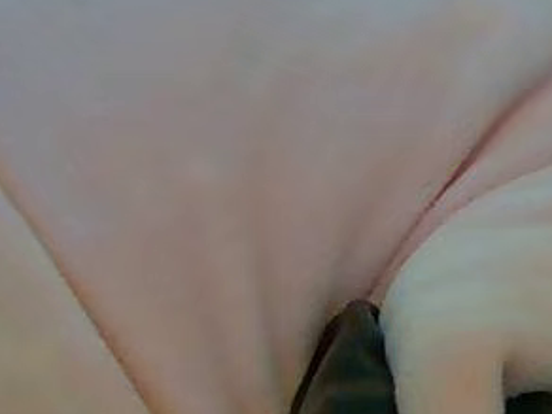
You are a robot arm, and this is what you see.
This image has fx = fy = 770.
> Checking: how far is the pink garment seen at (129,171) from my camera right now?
100 millimetres.
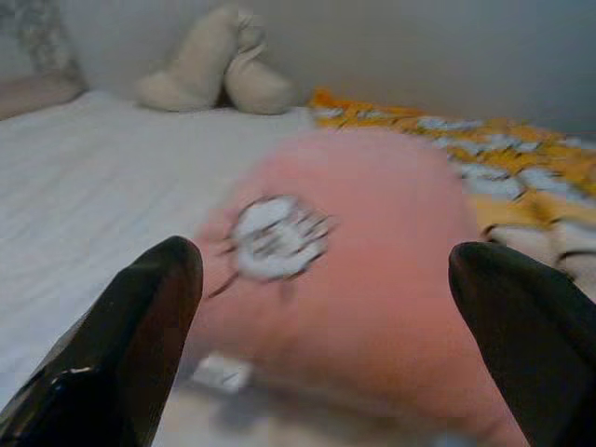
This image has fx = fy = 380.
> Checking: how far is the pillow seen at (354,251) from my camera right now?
252 millimetres.
